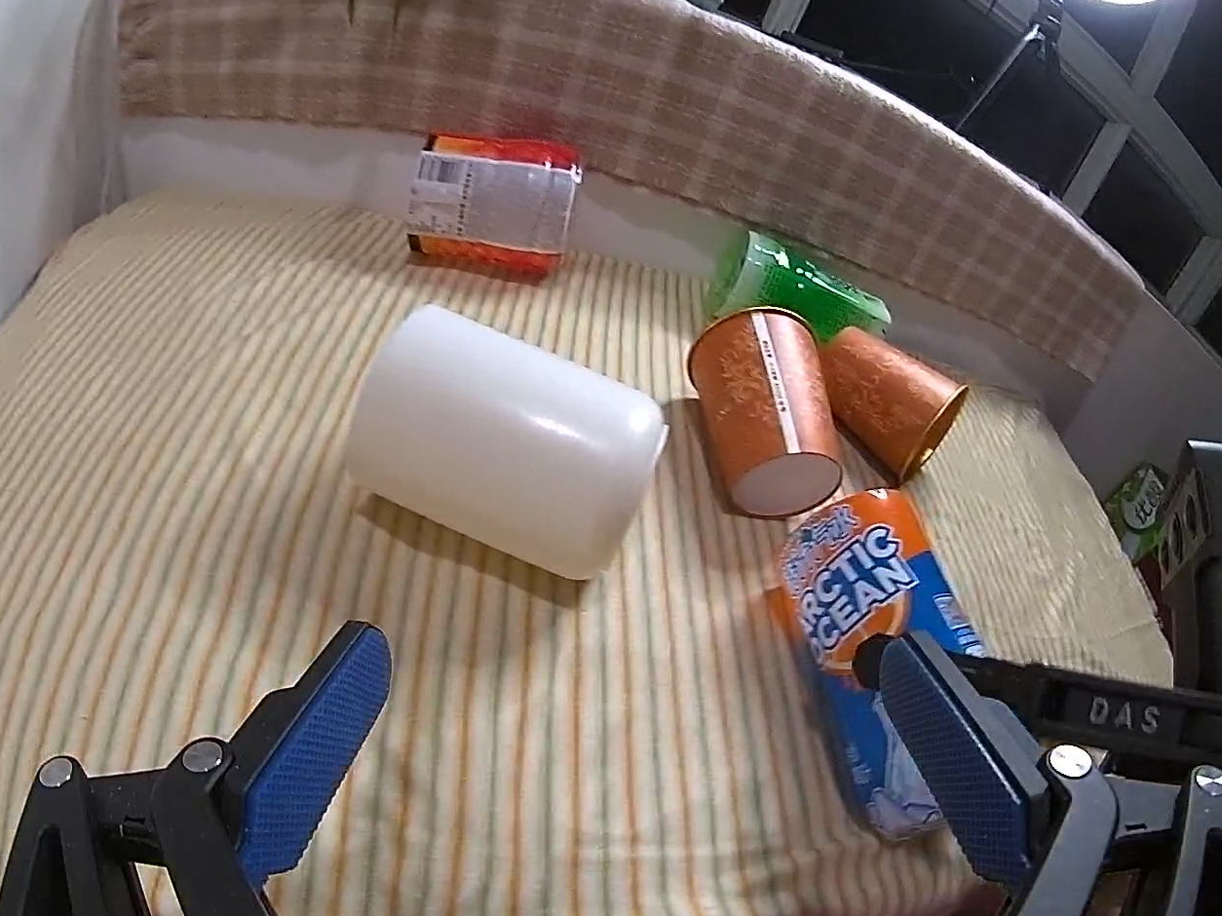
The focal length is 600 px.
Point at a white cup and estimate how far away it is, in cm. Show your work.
Pixel: (506, 440)
Edge pixels: (360, 381), (641, 502)
Span in pixels = √((641 - 360)² + (502 - 381)²) = 306 px
Physical span ≈ 10.0 cm
Distance from the camera = focal length · physical span / span in pixels = 600 · 10.0 / 306 = 19.6 cm
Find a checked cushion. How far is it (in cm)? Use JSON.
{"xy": [628, 79], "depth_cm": 31.9}
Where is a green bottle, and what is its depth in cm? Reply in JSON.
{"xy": [793, 285], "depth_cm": 37.7}
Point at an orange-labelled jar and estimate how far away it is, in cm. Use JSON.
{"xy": [495, 206], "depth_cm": 31.5}
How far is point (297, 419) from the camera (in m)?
0.236
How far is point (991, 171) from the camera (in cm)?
36.8
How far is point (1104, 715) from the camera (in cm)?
10.8
